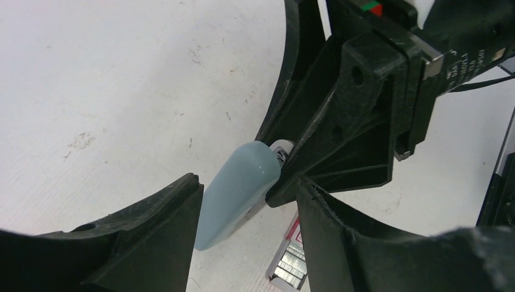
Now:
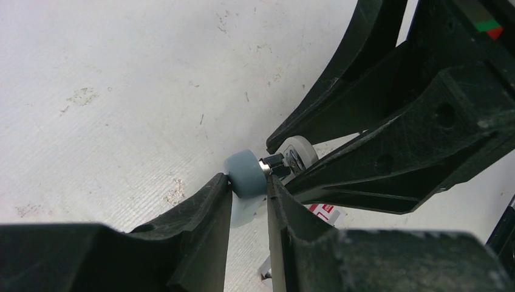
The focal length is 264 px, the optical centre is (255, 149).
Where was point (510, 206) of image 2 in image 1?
[495, 173]
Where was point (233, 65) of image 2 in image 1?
[211, 90]
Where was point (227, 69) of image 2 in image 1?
[206, 95]
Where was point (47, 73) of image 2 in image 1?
[48, 126]
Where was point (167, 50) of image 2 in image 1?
[151, 88]
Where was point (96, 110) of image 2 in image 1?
[95, 151]
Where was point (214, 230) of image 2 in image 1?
on the gripper
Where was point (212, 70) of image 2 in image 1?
[193, 98]
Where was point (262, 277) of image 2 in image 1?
[270, 279]
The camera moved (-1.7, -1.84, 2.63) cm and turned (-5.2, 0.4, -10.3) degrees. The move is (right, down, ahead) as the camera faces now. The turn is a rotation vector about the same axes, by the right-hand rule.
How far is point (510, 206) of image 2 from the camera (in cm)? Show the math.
In image 1: (495, 173)
Lens distortion: small
Without the rotation = (495, 173) rotated by (5.2, -0.4, 10.3) degrees = (483, 191)
Disparity in x = 483 - 510 = -27 px
Pixels from centre = 483 - 255 = 228 px
Depth = (focal length · move right - pixels from centre · move ahead) / disparity = (264 · (-1.7) - 228 · 2.63) / (-27) = (-448.8 - 599.64) / (-27) = -1048.44 / (-27) = 38.8 cm
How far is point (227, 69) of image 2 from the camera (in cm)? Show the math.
In image 1: (206, 95)
Lens distortion: small
Without the rotation = (206, 95) rotated by (5.2, -0.4, 10.3) degrees = (216, 61)
Disparity in x = 216 - 227 = -11 px
Pixels from centre = 216 - 255 = -39 px
Depth = (focal length · move right - pixels from centre · move ahead) / disparity = (264 · (-1.7) - (-39) · 2.63) / (-11) = (-448.8 - (-102.57)) / (-11) = -346.23 / (-11) = 31.5 cm
